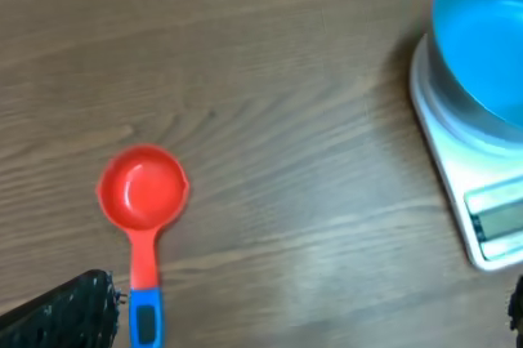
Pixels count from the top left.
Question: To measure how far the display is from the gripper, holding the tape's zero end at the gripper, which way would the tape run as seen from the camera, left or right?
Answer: right

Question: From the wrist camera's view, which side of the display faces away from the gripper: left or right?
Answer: right

